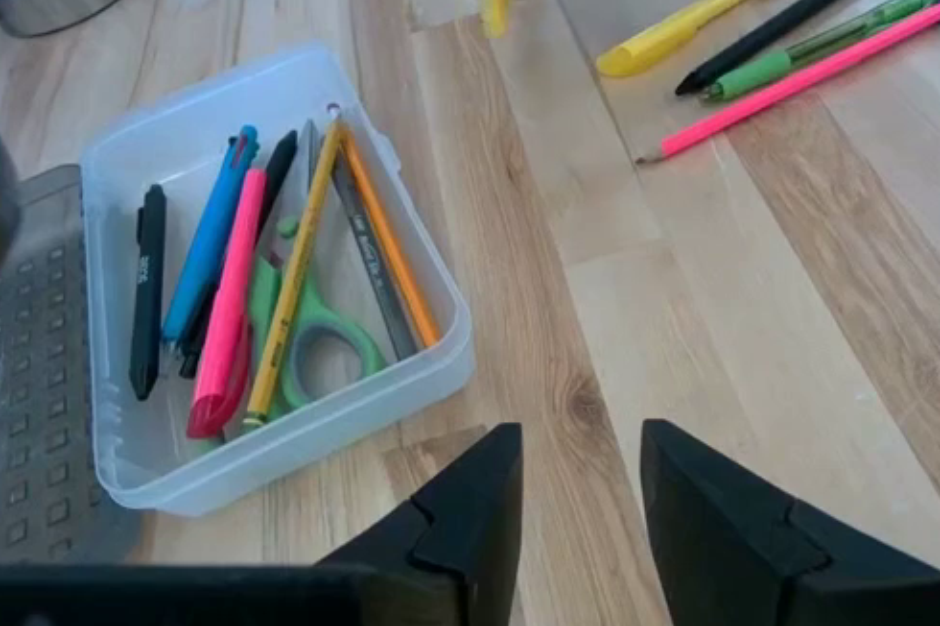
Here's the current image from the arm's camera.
How far is the pink pen located at <227, 325> laterally from where the fingertips are? Give it in centimeters. 12.8 left
Please state the horizontal and vertical adjustment that aligns the gripper's axis with the black pencil located at <705, 79>. Give it in centimeters. 7.2 right, 7.3 up
Is the separation between the green pen located at <795, 58> and the tool tip below 60 centimeters? Yes or no? yes
How far is the yellow highlighter located at <670, 33> displaced sideways from the gripper fingers? Give it in centimeters. 6.0 right
